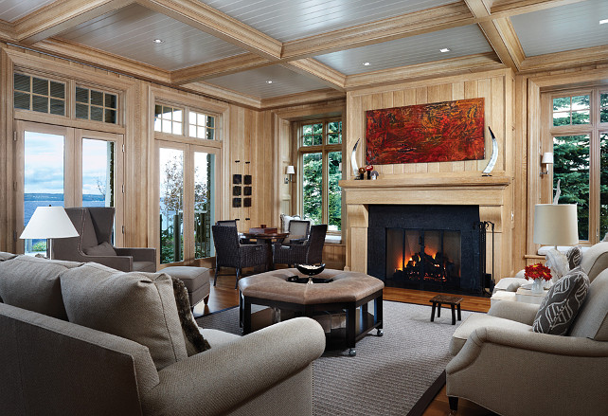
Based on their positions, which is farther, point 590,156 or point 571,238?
point 590,156

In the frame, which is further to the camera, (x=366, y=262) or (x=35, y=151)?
(x=366, y=262)

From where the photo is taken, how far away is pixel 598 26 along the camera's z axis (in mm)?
4688

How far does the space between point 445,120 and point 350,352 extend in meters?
3.81

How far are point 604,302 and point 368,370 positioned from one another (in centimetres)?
153

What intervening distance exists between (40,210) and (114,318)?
7.55 feet

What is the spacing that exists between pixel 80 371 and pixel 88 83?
16.7 ft

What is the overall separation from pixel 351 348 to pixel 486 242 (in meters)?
3.09

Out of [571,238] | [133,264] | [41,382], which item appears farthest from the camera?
[133,264]

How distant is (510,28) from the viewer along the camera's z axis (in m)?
4.72

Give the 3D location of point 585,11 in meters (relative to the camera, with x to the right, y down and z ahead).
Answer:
(2.69, -1.87, 4.34)

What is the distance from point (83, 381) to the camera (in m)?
1.46

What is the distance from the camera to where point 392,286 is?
6.29 meters

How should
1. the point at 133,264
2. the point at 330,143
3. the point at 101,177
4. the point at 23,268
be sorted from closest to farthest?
the point at 23,268
the point at 133,264
the point at 101,177
the point at 330,143

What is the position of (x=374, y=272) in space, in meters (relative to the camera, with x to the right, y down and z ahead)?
(1.03, 0.94, 6.62)

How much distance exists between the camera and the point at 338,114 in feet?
25.6

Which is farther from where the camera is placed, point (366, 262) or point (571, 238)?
point (366, 262)

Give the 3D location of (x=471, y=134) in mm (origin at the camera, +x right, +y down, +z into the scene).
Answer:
(2151, -951, 5852)

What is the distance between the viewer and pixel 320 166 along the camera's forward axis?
8430 mm

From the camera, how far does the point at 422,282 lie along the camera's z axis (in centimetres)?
621

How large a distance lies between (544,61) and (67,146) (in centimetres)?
589

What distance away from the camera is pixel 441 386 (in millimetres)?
2785

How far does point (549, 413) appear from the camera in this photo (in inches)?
81.2
